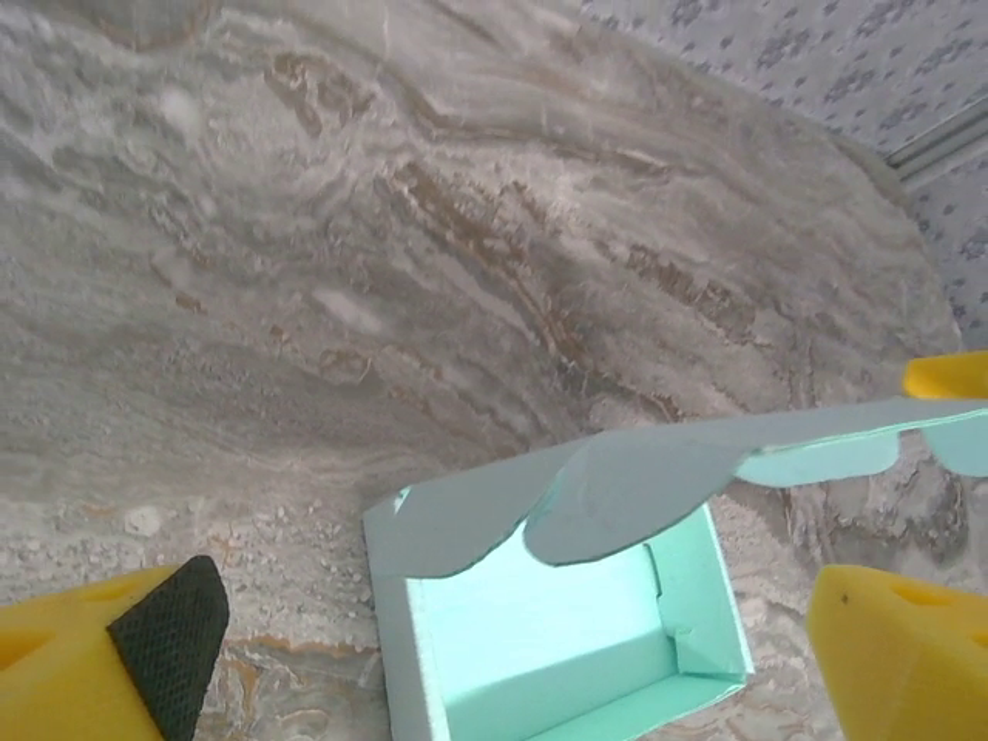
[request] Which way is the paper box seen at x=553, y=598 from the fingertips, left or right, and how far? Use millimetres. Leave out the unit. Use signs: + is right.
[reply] 20
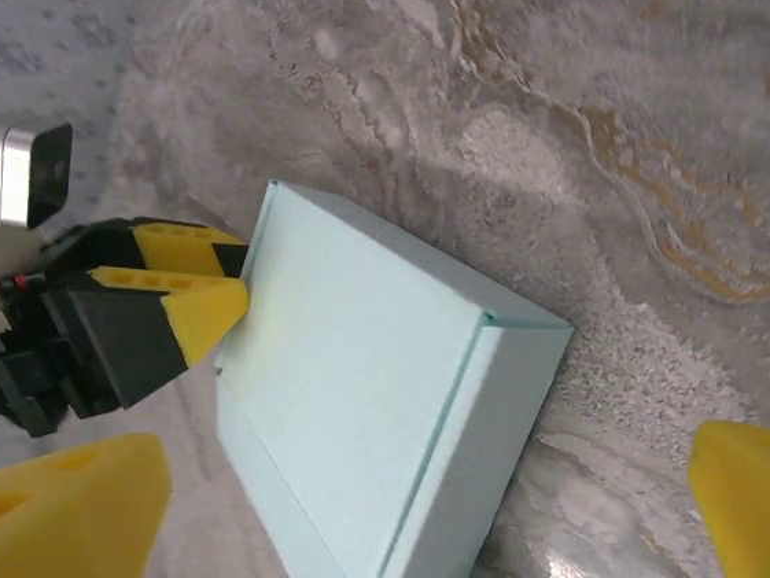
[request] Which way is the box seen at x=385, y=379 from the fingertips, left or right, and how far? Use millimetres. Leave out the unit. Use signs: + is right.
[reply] -13
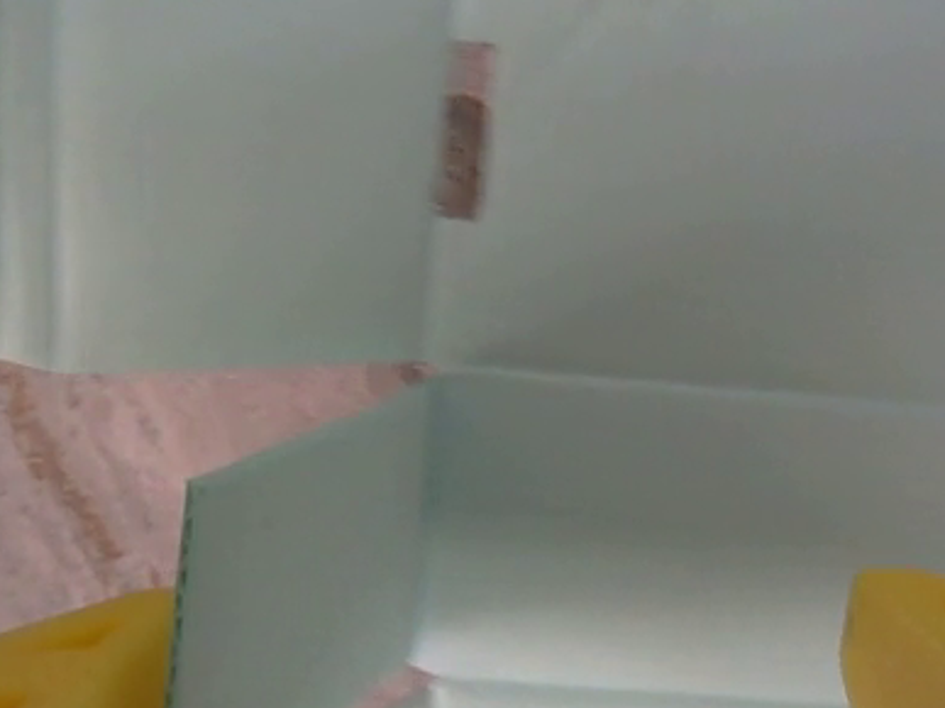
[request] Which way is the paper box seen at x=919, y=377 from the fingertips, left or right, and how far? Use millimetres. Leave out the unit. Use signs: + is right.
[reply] 59
